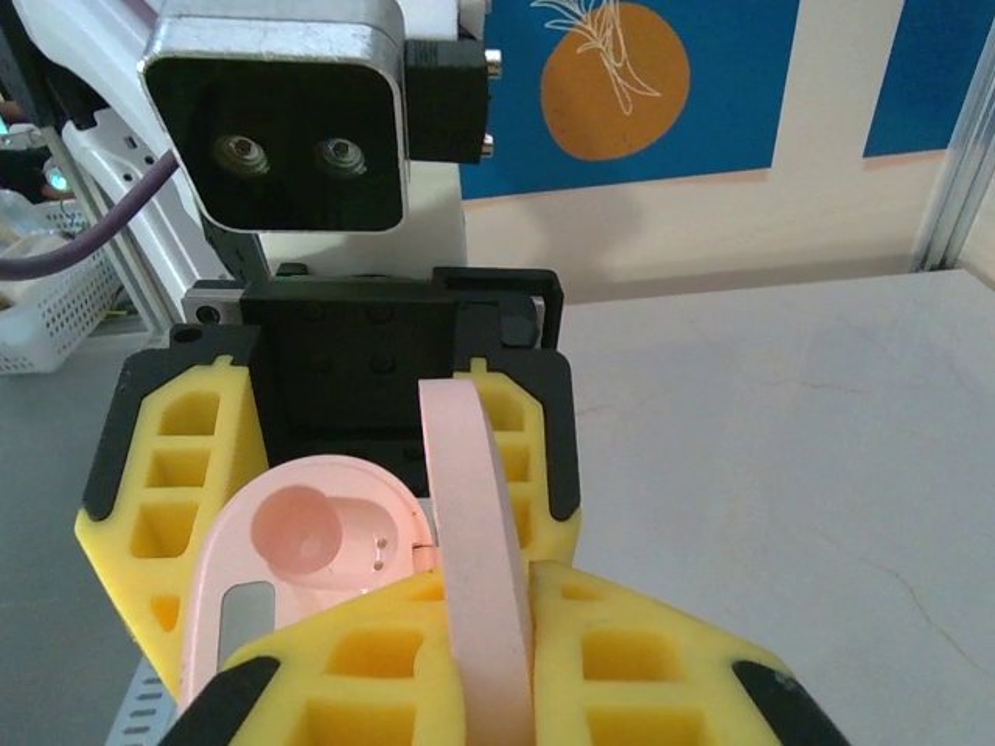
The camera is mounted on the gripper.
pre-approach fingertip alignment for the pink charging case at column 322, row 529: Left 1.2 in and up 0.0 in
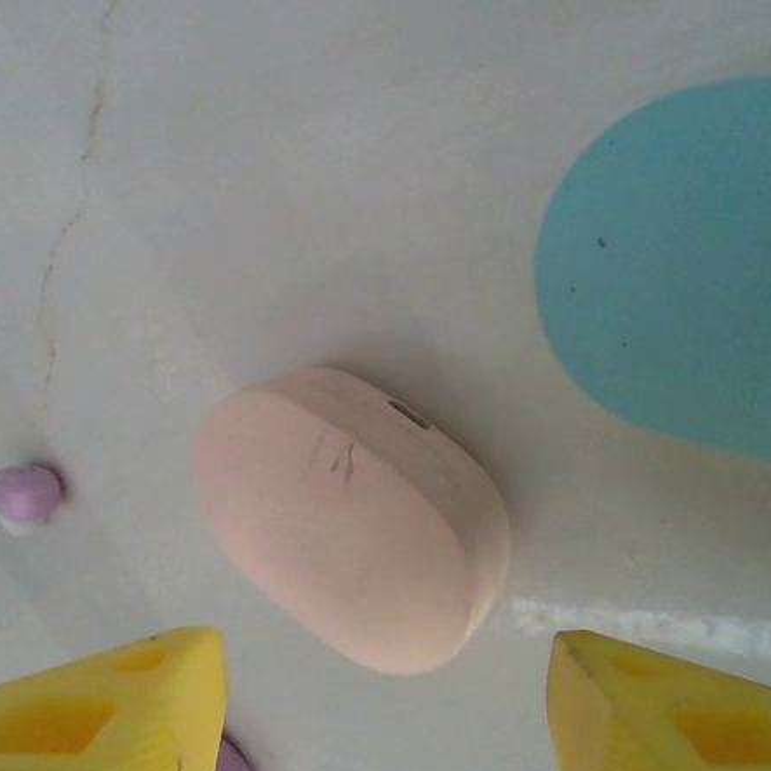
pre-approach fingertip alignment for the charging case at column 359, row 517: Left 0.2 in and up 0.4 in
